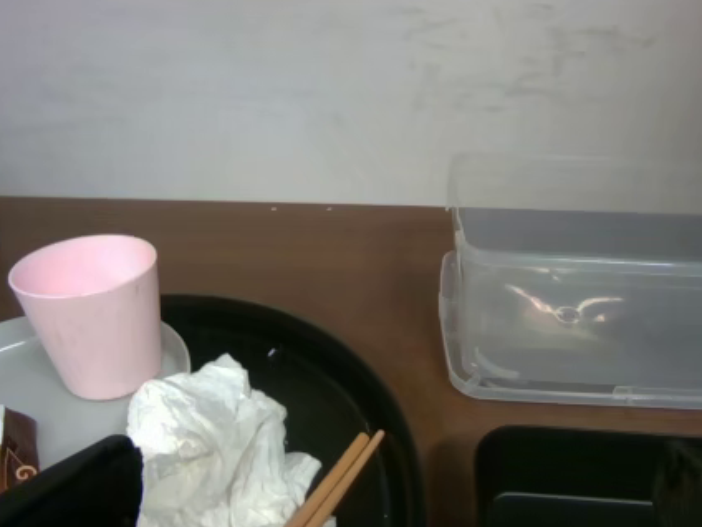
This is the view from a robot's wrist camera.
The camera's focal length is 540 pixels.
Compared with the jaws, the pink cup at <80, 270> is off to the left.
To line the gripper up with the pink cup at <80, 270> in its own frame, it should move 20.1 cm left and 7.1 cm down.
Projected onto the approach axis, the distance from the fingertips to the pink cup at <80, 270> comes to 23.4 cm.
